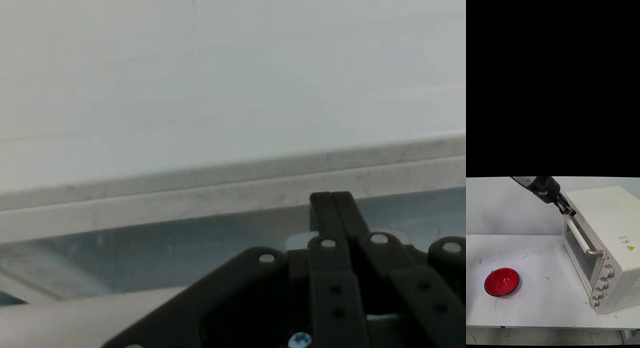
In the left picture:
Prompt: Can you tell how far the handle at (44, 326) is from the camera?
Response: 21.6cm.

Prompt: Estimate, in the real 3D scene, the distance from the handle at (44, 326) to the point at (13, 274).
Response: 10.3cm.

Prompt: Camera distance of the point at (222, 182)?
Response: 22.5cm.

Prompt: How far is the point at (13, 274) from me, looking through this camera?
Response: 30.8cm.

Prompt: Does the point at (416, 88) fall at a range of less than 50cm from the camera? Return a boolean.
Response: True

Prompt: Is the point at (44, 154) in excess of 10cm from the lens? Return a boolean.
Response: True

